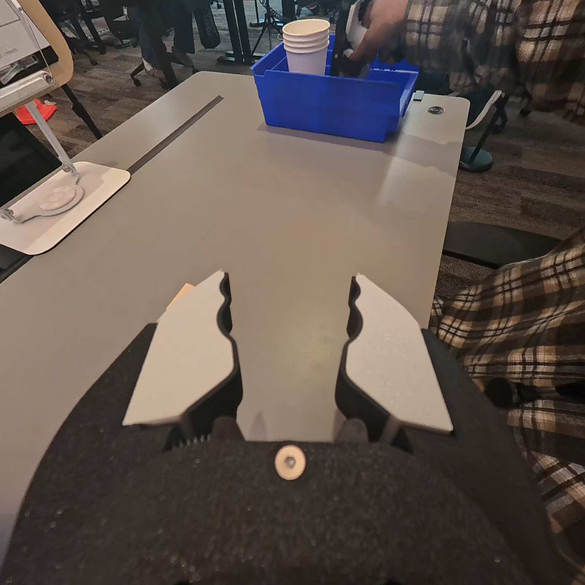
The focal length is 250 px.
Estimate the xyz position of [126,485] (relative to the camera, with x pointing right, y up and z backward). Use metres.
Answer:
(-0.030, -0.036, -0.046)

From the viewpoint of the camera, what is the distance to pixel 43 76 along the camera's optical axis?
0.355 m

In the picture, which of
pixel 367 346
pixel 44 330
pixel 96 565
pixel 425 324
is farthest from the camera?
pixel 44 330

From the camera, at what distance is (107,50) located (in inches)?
131.65

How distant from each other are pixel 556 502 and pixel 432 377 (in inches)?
10.02

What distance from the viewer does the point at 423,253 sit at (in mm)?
345

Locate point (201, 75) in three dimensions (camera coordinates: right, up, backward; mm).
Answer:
(-268, 646, -739)

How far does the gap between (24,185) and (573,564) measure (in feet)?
5.499

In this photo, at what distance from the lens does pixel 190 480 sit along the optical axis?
0.152 ft

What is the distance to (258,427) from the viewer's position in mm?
247

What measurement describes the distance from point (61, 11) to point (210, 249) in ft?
14.888

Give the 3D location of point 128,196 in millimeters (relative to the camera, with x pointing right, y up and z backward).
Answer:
(-303, 177, -459)

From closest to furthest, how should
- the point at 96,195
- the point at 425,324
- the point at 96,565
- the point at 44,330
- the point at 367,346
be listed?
the point at 96,565
the point at 367,346
the point at 425,324
the point at 44,330
the point at 96,195

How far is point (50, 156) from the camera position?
1.070 m

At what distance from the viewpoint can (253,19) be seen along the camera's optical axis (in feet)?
11.605

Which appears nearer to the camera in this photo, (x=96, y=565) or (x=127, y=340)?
(x=96, y=565)

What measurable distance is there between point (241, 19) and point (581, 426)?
150.57 inches

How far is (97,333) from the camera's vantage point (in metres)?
0.315

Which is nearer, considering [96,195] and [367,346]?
[367,346]

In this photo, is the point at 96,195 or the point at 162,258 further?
the point at 96,195

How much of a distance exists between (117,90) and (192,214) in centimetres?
342.0

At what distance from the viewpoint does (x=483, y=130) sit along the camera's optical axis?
1.776 m

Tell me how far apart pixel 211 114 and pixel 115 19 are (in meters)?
3.112
